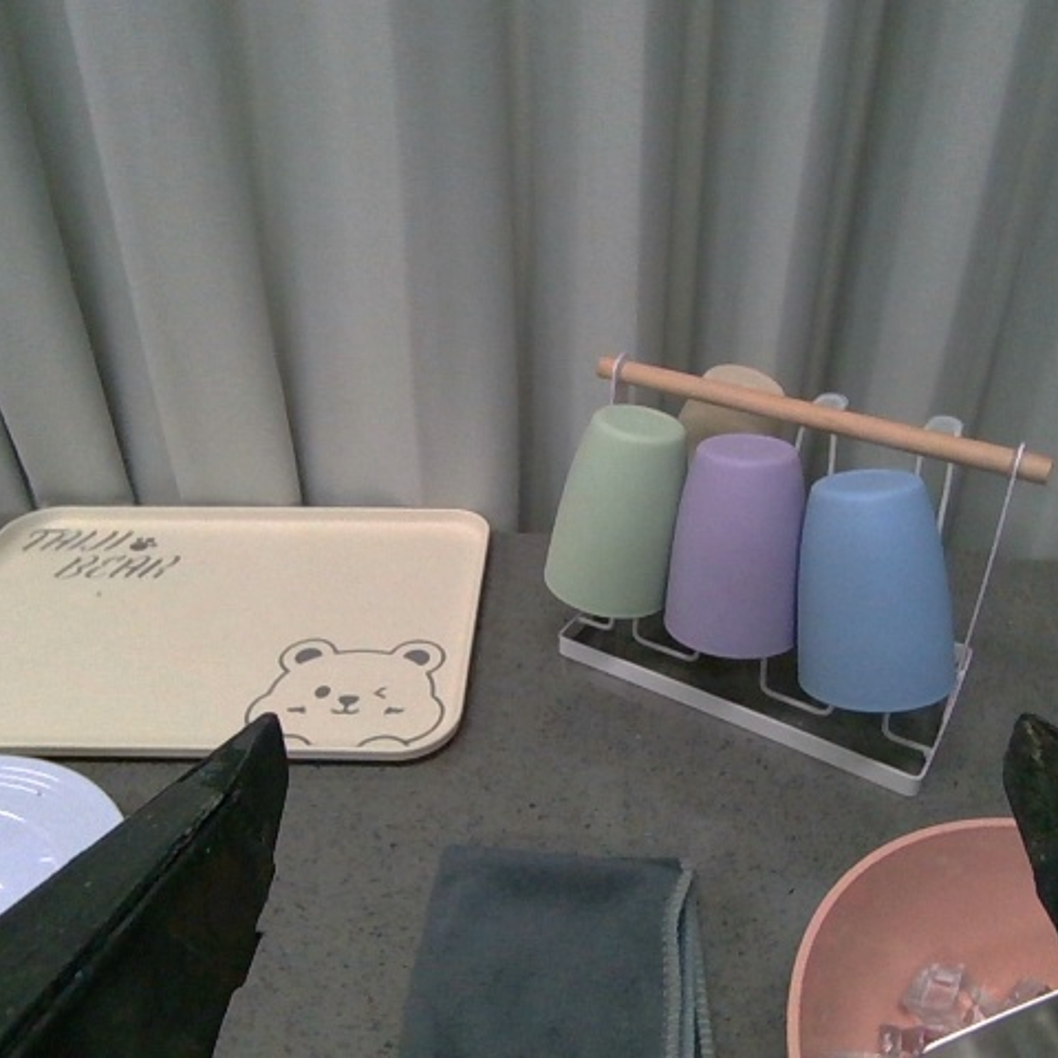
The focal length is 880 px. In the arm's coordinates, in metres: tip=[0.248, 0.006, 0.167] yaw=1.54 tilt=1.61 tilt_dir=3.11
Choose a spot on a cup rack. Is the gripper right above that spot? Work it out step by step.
Cup rack: at (754, 717)
Going straight down, the gripper lands: below the picture
Offset right in the picture ≈ 0.101 m
Offset up in the picture ≈ 0.317 m
Picture right, in the arm's axes = (cos(yaw), sin(yaw)) = (cos(1.54), sin(1.54)) = (0.031, 1.000)
Picture up, in the arm's axes = (-sin(yaw), cos(yaw)) = (-1.000, 0.031)
Move = offset right × picture right + offset up × picture up = 0.101 × (0.031, 1.000) + 0.317 × (-1.000, 0.031) = (-0.314, 0.111) m
New position = tip + move = (0.248, 0.006) + (-0.314, 0.111) = (-0.066, 0.117) m
Length of the move = √((-0.314)² + 0.111²) = 0.333 m
Lined up (within 0.02 m)? 0.333 ≥ 0.02, so no
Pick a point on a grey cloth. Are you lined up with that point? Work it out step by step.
Grey cloth: at (549, 951)
Going straight down, the gripper lands: below the picture
Offset right in the picture ≈ -0.015 m
Offset up in the picture ≈ 0.172 m
Picture right, in the arm's axes = (cos(yaw), sin(yaw)) = (cos(1.54), sin(1.54)) = (0.031, 1.000)
Picture up, in the arm's axes = (-sin(yaw), cos(yaw)) = (-1.000, 0.031)
Move = offset right × picture right + offset up × picture up = -0.015 × (0.031, 1.000) + 0.172 × (-1.000, 0.031) = (-0.172, -0.010) m
New position = tip + move = (0.248, 0.006) + (-0.172, -0.010) = (0.076, -0.004) m
Length of the move = √((-0.172)² + (-0.010)²) = 0.172 m
Lined up (within 0.02 m)? 0.172 ≥ 0.02, so no
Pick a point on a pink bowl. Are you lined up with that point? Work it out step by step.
Pink bowl: at (909, 946)
Going straight down, the gripper lands: below the picture
Offset right in the picture ≈ 0.119 m
Offset up in the picture ≈ 0.136 m
Picture right, in the arm's axes = (cos(yaw), sin(yaw)) = (cos(1.54), sin(1.54)) = (0.031, 1.000)
Picture up, in the arm's axes = (-sin(yaw), cos(yaw)) = (-1.000, 0.031)
Move = offset right × picture right + offset up × picture up = 0.119 × (0.031, 1.000) + 0.136 × (-1.000, 0.031) = (-0.132, 0.123) m
New position = tip + move = (0.248, 0.006) + (-0.132, 0.123) = (0.116, 0.129) m
Length of the move = √((-0.132)² + 0.123²) = 0.180 m
Lined up (within 0.02 m)? 0.180 ≥ 0.02, so no
